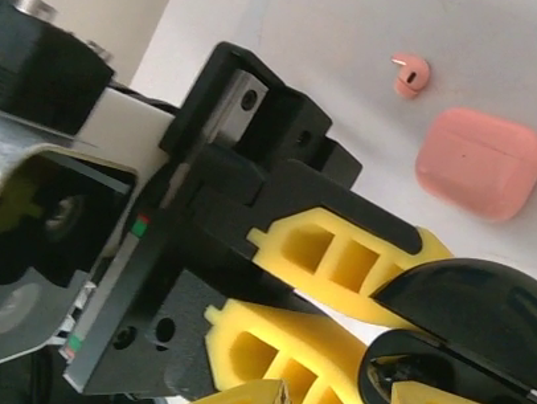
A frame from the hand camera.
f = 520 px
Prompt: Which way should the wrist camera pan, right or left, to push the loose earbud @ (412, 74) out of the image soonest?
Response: left

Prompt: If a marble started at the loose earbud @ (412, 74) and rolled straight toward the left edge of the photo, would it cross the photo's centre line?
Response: yes

